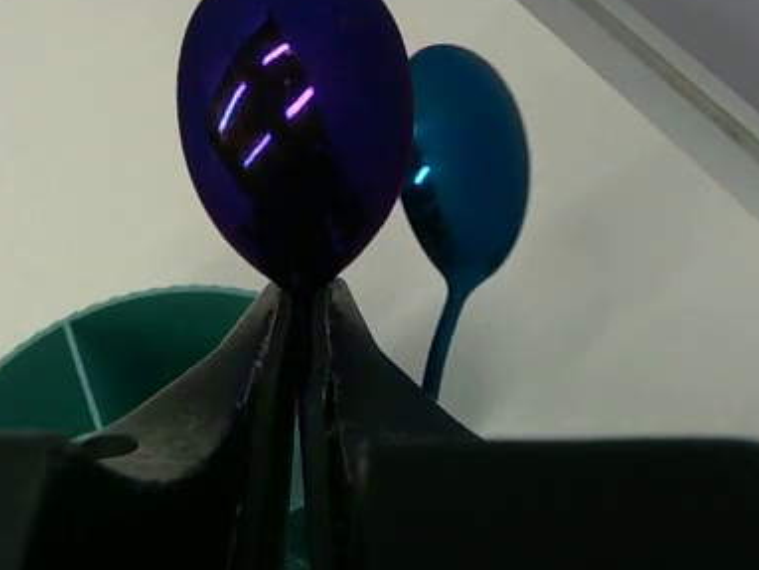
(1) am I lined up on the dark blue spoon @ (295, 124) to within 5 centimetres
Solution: yes
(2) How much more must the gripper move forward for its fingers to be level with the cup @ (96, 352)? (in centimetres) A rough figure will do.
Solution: 2 centimetres
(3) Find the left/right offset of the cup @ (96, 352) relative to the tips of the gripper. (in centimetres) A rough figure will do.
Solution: left by 6 centimetres
